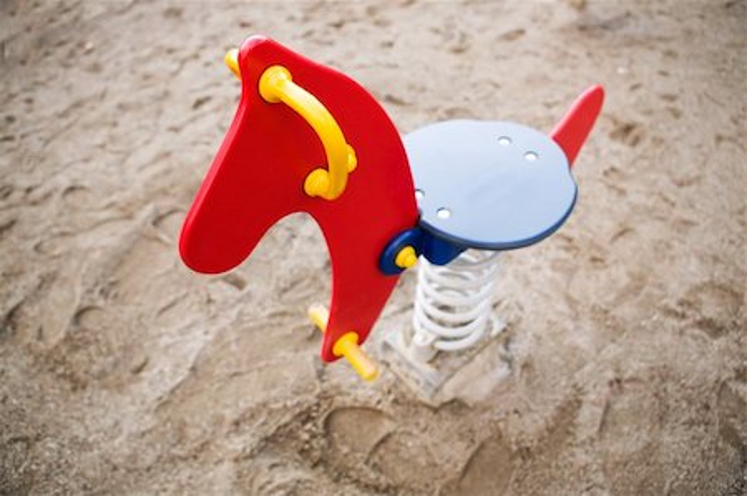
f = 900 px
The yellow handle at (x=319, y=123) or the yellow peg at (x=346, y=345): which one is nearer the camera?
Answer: The yellow handle is closer.
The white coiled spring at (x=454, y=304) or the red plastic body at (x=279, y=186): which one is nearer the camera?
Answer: The red plastic body is closer.
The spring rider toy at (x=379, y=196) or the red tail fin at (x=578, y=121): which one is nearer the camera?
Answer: The spring rider toy is closer.
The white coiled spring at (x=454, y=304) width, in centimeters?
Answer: Around 20 cm across.
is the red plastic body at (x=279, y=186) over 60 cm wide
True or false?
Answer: False.
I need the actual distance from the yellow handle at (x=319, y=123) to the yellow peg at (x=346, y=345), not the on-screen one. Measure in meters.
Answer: They're about 0.57 m apart.
